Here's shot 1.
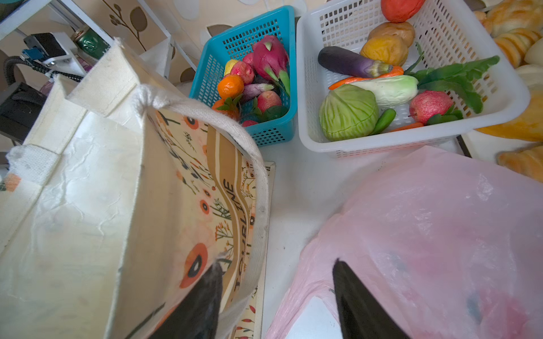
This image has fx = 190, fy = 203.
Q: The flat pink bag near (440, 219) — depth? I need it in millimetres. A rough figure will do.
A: 225 mm
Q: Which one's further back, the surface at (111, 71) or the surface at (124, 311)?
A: The surface at (111, 71)
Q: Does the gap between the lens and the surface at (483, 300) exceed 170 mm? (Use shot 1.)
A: Yep
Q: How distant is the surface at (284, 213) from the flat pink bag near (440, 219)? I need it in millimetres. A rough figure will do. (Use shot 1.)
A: 227 mm
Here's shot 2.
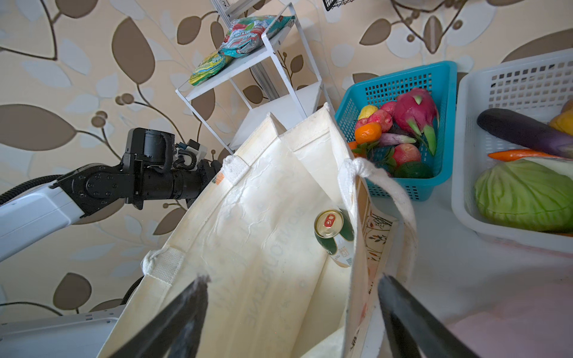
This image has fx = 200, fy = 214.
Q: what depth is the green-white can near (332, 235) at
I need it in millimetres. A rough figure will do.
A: 329 mm
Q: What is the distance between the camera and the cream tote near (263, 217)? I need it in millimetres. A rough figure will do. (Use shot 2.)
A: 350 mm
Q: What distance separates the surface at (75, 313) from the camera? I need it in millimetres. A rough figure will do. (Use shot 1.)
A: 211 mm
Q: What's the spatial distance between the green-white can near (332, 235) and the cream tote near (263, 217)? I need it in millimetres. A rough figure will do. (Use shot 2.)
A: 121 mm
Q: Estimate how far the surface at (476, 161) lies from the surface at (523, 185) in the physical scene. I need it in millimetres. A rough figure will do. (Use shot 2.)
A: 134 mm
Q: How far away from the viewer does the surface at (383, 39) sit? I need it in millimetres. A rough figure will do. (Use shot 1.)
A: 360 mm
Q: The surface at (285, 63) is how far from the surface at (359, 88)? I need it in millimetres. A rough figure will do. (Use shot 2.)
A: 306 mm
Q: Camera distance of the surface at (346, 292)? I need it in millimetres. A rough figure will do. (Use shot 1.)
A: 70 mm
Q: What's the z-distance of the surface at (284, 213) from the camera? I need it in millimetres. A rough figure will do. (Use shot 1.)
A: 359 mm
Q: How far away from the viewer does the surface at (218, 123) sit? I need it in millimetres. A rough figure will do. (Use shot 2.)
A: 753 mm
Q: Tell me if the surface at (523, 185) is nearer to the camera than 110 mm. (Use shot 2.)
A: Nope
